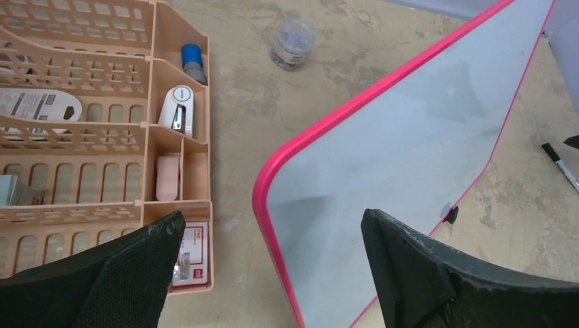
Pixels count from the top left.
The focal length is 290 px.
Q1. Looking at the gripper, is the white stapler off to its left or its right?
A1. left

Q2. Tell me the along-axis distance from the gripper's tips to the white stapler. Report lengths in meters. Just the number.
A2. 0.194

